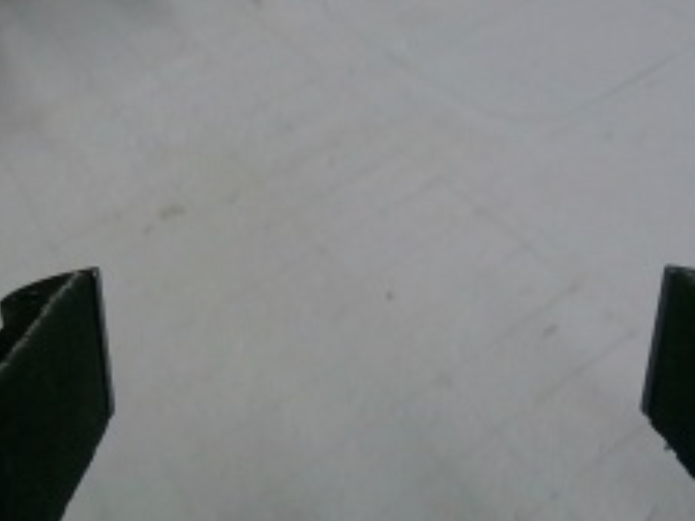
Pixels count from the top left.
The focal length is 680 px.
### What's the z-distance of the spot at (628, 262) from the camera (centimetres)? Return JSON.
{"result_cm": 19.6}

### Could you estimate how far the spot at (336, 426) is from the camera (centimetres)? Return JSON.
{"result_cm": 17.0}

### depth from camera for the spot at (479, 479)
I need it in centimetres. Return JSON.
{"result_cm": 15.8}

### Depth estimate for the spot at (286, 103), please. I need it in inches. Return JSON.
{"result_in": 10.4}

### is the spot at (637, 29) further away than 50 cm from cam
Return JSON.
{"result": false}

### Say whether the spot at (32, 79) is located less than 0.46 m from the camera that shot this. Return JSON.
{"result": true}

